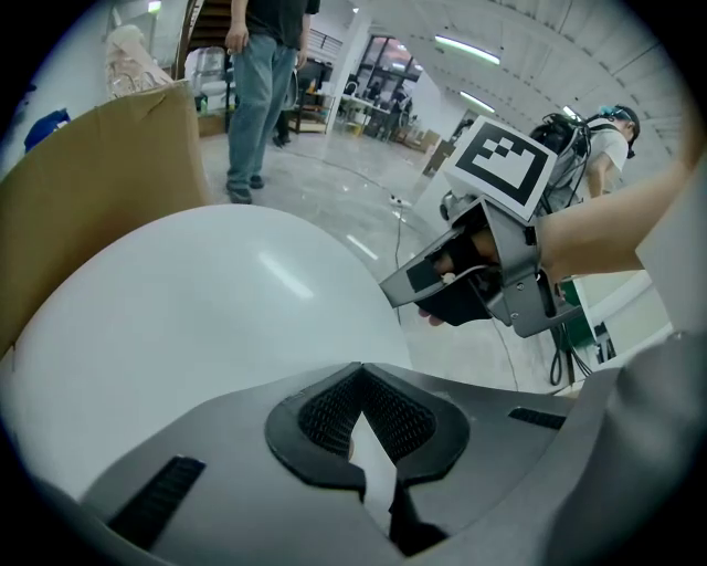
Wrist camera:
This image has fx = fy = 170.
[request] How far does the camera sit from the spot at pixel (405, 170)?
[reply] About 232 cm.
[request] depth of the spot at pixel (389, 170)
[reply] 203 cm.
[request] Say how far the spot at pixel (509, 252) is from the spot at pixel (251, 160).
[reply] Close to 121 cm.
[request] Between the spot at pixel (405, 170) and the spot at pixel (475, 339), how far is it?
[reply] My estimate is 257 cm.
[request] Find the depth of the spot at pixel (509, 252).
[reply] I'd estimate 8 cm.
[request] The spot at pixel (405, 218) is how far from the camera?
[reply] Depth: 137 cm.
